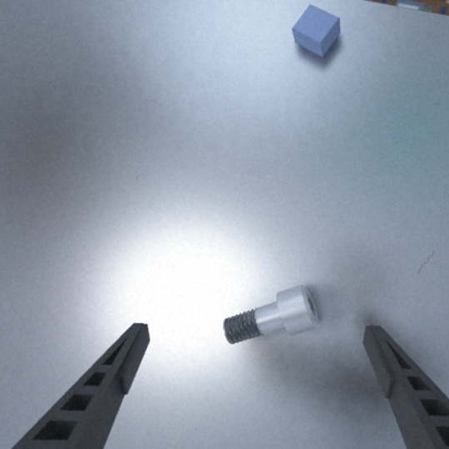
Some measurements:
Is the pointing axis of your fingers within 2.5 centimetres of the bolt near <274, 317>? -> Yes.
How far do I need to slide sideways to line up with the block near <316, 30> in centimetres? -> 3.6 centimetres to the right.
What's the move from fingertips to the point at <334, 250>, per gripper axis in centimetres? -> 4.6 centimetres to the right; 1.7 centimetres up; 5.1 centimetres forward.
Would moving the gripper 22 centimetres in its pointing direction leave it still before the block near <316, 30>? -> No.
